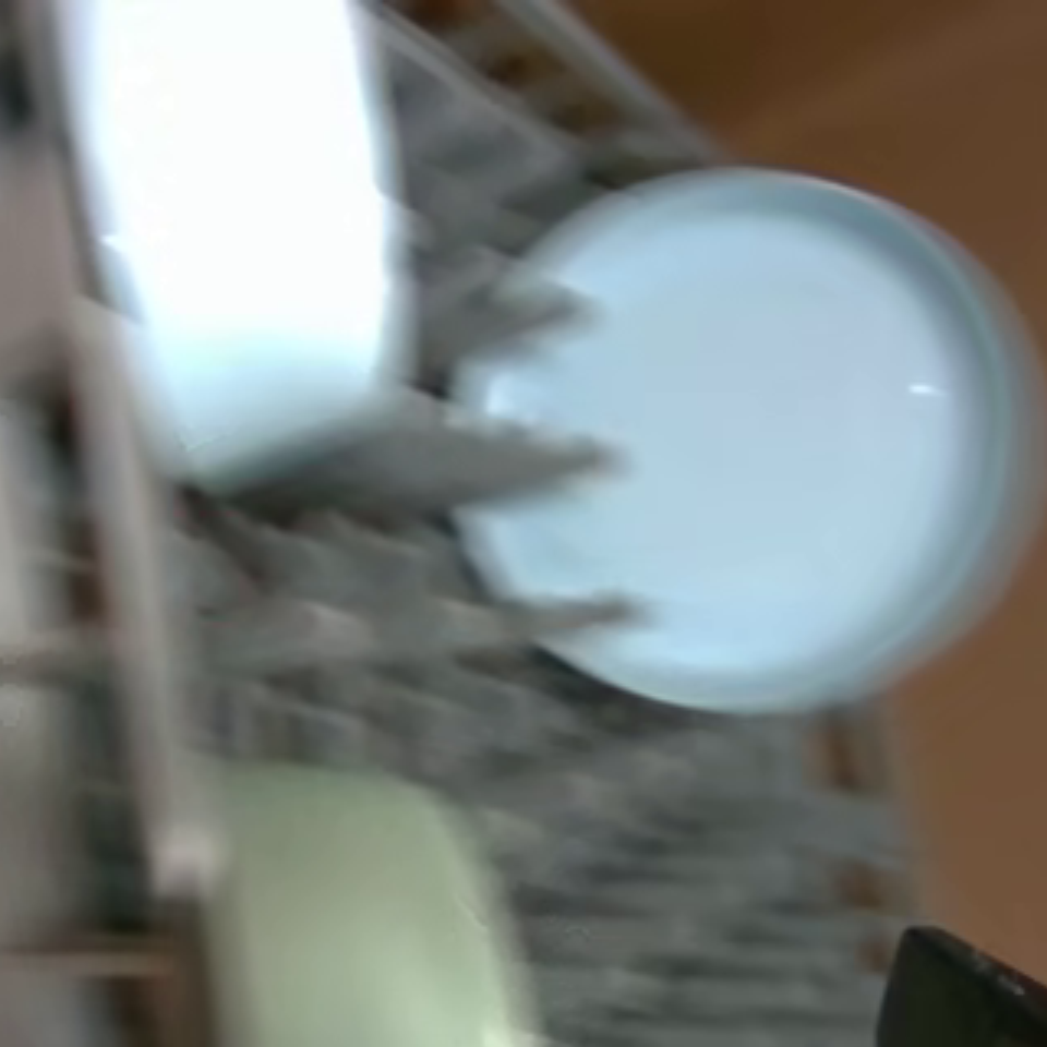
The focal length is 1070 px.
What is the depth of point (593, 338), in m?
0.397
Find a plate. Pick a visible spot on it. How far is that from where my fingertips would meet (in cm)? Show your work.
Where the fingertips would meet: pixel (370, 976), depth ≈ 9.5 cm
Plate: pixel (793, 364), depth ≈ 37.8 cm
Ahead = object depth - fingertip depth = 37.8 - 9.5 = 28.3 cm
Right of the fingertips ≈ 15.1 cm
Down from the fingertips ≈ -11.4 cm
Distance = √(ahead² + right² + down²) = √(28.3² + 15.1² + (-11.4)²) = 34.0 cm
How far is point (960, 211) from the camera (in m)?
0.532
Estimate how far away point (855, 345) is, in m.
0.371
